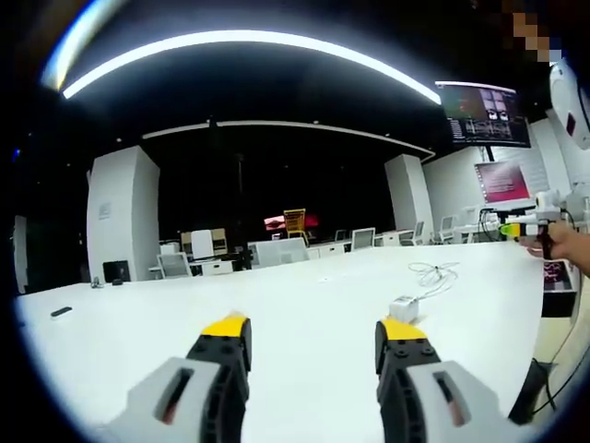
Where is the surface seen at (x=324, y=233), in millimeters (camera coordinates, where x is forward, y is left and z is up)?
(4096, -313, -120)

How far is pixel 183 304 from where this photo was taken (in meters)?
0.456

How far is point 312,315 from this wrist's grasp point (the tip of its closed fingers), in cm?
25.4

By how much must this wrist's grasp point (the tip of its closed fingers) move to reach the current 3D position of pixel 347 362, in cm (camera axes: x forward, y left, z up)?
(5.9, -4.6, -10.4)

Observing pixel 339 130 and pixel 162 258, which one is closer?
pixel 162 258

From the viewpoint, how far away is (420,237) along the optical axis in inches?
130.57

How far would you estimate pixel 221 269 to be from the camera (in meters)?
2.246

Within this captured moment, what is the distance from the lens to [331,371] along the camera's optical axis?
6.71 inches

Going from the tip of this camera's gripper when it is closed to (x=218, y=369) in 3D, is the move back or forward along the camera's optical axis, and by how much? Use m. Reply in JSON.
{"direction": "back", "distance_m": 0.071}

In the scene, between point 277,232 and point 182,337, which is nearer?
point 182,337

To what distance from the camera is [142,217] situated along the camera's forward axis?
2067mm

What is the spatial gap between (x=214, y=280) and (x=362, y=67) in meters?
2.616

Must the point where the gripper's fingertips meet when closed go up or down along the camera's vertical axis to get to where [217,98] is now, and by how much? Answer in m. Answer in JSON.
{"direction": "up", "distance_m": 1.669}

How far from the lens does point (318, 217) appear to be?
4113 mm

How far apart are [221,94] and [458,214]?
5.047 metres

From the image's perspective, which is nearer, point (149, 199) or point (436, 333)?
point (436, 333)

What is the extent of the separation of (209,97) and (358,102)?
81.27 inches

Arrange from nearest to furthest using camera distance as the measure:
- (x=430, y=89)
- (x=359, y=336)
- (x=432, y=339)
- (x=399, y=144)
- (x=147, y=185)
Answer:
1. (x=432, y=339)
2. (x=359, y=336)
3. (x=430, y=89)
4. (x=147, y=185)
5. (x=399, y=144)

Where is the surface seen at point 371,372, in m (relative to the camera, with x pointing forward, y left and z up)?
(0.155, -0.065, -0.151)

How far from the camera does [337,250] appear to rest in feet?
9.062

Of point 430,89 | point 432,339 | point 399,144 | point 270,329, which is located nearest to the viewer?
point 432,339

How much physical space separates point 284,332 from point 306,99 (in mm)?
2727

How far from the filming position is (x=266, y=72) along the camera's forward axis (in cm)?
164.3

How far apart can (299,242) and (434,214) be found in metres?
4.078

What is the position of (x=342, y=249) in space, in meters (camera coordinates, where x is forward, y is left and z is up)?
(2.782, -0.483, -0.309)

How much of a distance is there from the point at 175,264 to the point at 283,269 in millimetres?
1815

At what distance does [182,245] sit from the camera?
2.750 metres
